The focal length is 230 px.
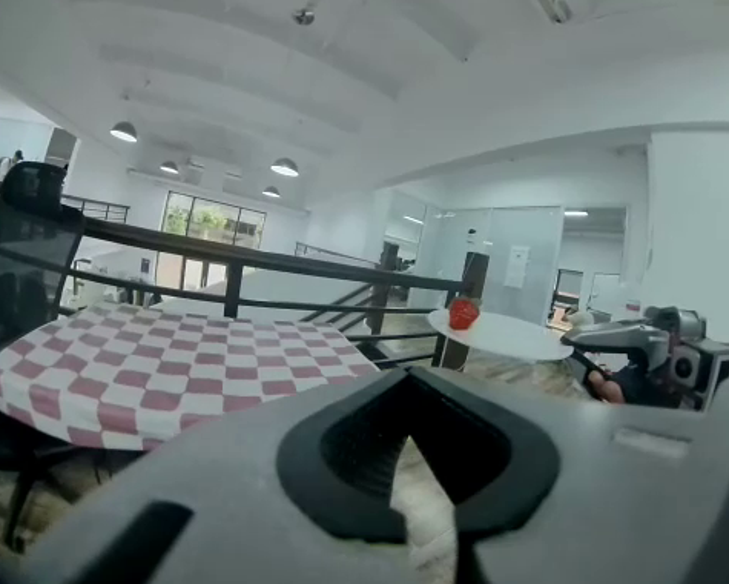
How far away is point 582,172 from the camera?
2226 mm

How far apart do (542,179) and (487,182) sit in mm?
1070

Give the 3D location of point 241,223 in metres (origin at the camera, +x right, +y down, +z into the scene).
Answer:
(-3.495, -1.824, 6.118)

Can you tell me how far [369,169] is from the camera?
3.485 meters

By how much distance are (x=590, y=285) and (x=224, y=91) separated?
9235 mm

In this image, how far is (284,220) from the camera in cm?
618.6

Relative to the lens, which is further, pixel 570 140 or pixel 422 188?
pixel 422 188

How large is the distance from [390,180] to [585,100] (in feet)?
8.224

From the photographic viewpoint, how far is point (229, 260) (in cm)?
98.5

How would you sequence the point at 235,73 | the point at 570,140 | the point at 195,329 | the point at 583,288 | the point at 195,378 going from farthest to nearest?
the point at 583,288 → the point at 235,73 → the point at 570,140 → the point at 195,329 → the point at 195,378

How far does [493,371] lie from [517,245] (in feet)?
6.875

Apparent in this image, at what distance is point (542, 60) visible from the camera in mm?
1055

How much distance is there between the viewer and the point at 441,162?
212.4 cm

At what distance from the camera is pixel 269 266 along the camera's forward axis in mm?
1072

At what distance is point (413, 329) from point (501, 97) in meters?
3.503

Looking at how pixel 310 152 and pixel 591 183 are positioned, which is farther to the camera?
pixel 310 152

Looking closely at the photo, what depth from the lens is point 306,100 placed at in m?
3.460

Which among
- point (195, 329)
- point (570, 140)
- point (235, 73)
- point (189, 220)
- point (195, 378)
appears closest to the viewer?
point (195, 378)

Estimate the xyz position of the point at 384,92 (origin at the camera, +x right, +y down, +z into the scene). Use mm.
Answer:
(222, -3219, 2977)

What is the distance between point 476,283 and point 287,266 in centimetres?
149.9

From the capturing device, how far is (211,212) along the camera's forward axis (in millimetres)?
5765

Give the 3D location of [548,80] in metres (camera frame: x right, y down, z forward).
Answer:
(1.463, -1.714, 1.062)

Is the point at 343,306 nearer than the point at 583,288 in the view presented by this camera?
Yes
